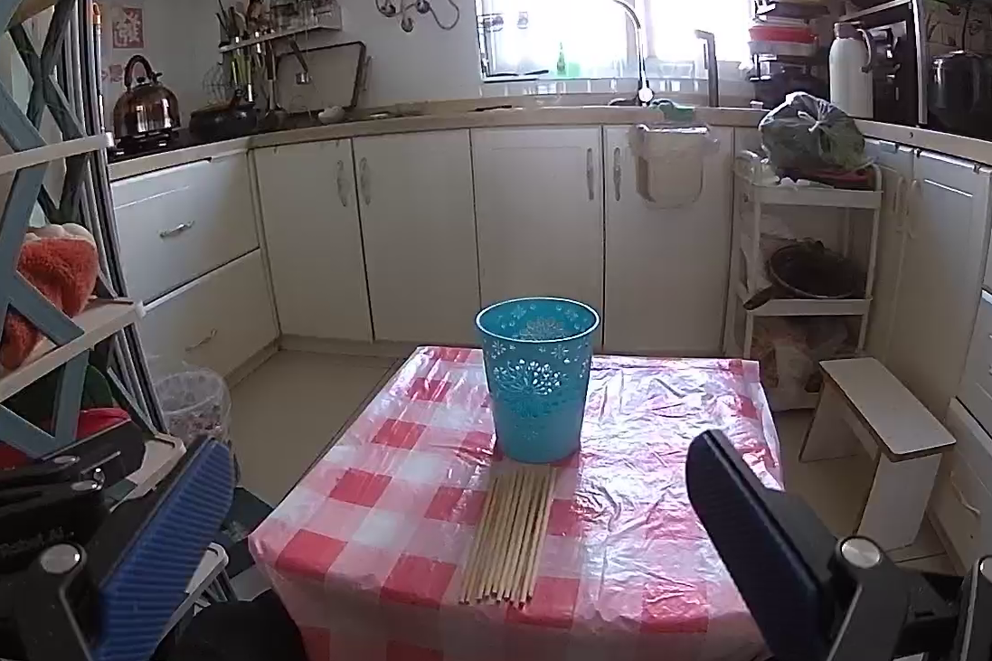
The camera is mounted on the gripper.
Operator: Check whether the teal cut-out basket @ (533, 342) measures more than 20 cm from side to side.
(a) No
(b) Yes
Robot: a
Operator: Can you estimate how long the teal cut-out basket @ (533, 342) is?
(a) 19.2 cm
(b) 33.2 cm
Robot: a
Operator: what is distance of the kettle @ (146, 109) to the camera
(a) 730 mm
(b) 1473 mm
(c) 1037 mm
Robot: b
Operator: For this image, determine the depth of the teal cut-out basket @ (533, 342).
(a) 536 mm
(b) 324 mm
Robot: a
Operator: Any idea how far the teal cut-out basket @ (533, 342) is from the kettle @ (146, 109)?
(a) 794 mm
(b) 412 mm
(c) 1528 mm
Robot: c
